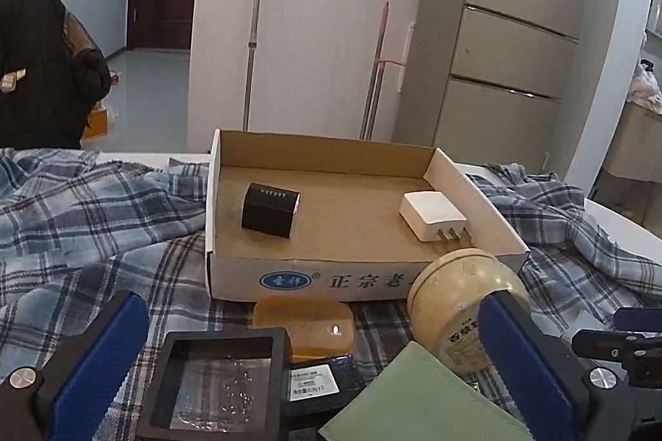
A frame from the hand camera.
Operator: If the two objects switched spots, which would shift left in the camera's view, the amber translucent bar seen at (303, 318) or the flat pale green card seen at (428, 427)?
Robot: The flat pale green card.
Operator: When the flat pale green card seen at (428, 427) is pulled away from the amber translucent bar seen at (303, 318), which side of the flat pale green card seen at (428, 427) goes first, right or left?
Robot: Right.
